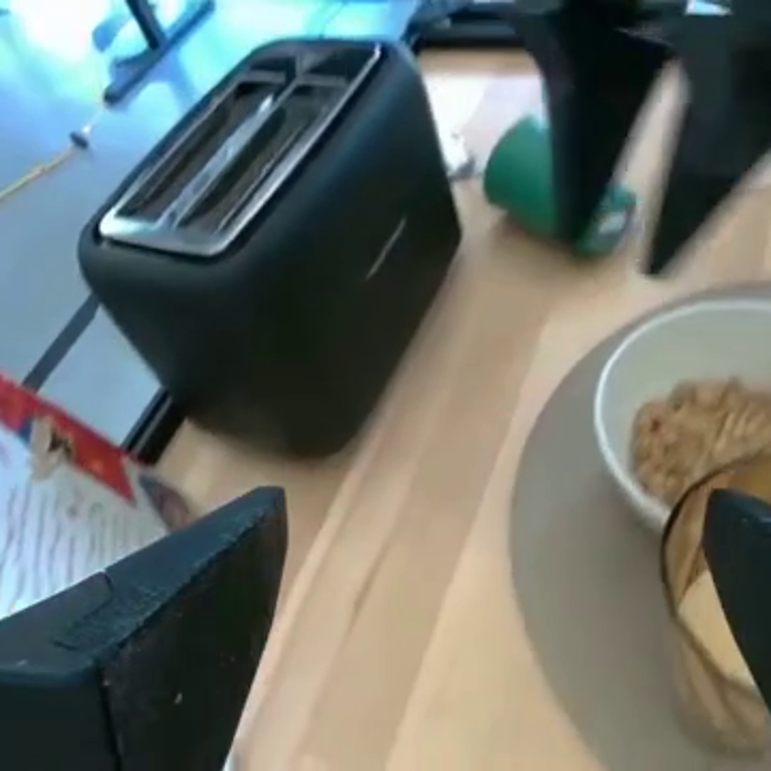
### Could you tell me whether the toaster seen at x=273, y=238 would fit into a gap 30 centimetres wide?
yep

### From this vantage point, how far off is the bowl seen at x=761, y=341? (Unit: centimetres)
40.2

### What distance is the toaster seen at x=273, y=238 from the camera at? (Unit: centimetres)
35.6

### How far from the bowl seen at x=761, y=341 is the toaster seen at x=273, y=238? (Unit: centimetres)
28.2

